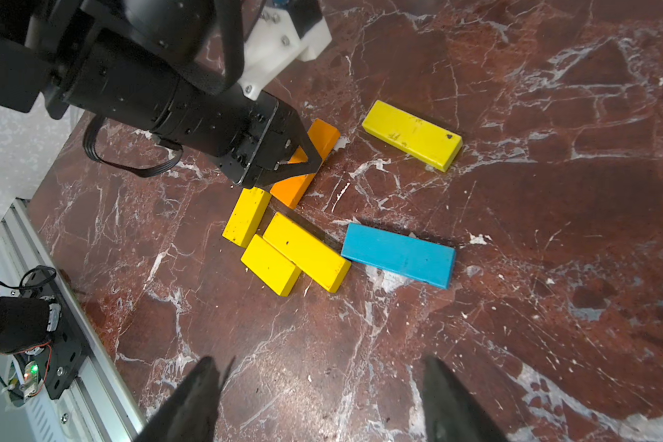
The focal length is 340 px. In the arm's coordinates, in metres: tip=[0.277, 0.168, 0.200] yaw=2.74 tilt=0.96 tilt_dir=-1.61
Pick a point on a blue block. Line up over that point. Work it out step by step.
Blue block: pixel (410, 257)
Where the gripper would land: (436, 350)
Gap right in the image ~ -0.010 m
Gap up in the image ~ 0.063 m
Image right, in the arm's axes = (cos(yaw), sin(yaw)) = (cos(2.74), sin(2.74)) = (-0.920, 0.391)
Image up, in the arm's axes = (-sin(yaw), cos(yaw)) = (-0.391, -0.920)
Move = gap right * image right + gap up * image up = -0.010 * (-0.920, 0.391) + 0.063 * (-0.391, -0.920) = (-0.015, -0.062) m
New position = tip + move = (0.277, 0.168) + (-0.015, -0.062) = (0.262, 0.106) m
Length of the move = sqrt((-0.015)**2 + (-0.062)**2) = 0.064 m
Lined up to begin with (within 0.02 m)? 0.064 >= 0.02, so no
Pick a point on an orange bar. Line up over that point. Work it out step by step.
Orange bar: pixel (323, 134)
Where the gripper would land: (436, 350)
Gap right in the image ~ -0.084 m
Gap up in the image ~ 0.186 m
Image right, in the arm's axes = (cos(yaw), sin(yaw)) = (cos(2.74), sin(2.74)) = (-0.920, 0.391)
Image up, in the arm's axes = (-sin(yaw), cos(yaw)) = (-0.391, -0.920)
Move = gap right * image right + gap up * image up = -0.084 * (-0.920, 0.391) + 0.186 * (-0.391, -0.920) = (0.005, -0.204) m
New position = tip + move = (0.277, 0.168) + (0.005, -0.204) = (0.282, -0.036) m
Length of the move = sqrt(0.005**2 + (-0.204)**2) = 0.204 m
Lined up to begin with (within 0.02 m)? 0.204 >= 0.02, so no
